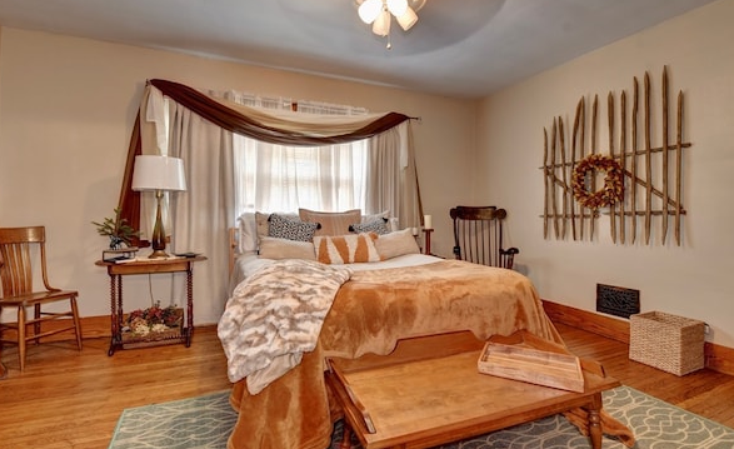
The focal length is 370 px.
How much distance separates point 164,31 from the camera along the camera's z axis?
9.95ft

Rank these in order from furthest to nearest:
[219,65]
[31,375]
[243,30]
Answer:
1. [219,65]
2. [243,30]
3. [31,375]

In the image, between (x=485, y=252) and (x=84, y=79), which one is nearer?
(x=84, y=79)

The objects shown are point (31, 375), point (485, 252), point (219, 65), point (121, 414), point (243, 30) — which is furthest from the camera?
point (485, 252)

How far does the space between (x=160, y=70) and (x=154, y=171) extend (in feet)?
3.81

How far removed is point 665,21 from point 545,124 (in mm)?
1206

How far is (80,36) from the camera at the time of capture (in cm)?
313

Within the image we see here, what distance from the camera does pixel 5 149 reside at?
2.94 meters

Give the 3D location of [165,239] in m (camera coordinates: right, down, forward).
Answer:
(-1.72, 0.13, 3.14)

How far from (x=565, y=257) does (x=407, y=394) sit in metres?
2.95

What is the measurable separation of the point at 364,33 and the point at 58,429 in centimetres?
316

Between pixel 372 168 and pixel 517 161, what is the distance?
5.46 feet

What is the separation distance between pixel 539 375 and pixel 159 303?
3.20m

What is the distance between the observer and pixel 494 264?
176 inches

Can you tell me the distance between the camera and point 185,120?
11.2 feet

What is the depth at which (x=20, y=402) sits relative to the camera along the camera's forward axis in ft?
6.68

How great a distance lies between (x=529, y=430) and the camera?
5.94 feet

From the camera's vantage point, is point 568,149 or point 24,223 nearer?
point 24,223

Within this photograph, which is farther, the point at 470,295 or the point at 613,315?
the point at 613,315

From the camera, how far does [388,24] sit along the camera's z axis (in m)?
2.26

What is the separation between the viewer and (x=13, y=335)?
297 centimetres

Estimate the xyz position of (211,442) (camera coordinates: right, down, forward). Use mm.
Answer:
(-721, 1013, 1695)

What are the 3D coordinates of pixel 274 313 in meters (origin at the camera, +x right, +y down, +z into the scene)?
(-0.40, 0.39, 1.59)
